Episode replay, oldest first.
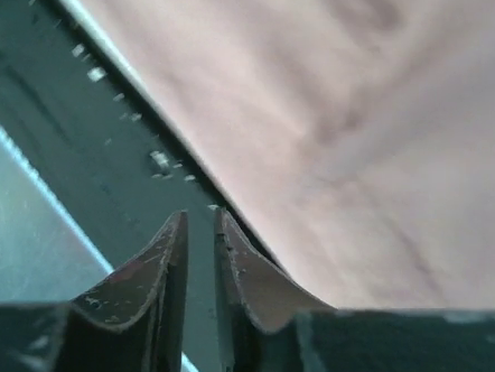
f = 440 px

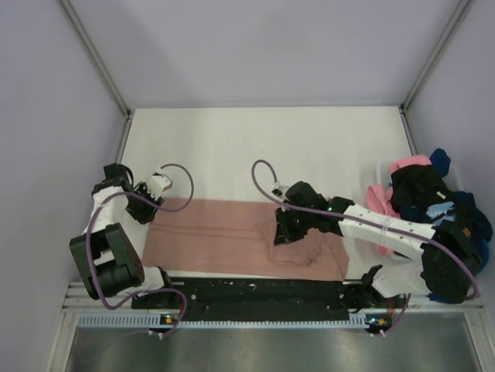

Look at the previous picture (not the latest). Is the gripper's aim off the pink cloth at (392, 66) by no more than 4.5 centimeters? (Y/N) N.
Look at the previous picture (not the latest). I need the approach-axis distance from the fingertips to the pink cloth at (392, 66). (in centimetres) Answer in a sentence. The fingertips would come level with the pink cloth at (392, 66) after a forward move of 5.5 centimeters.
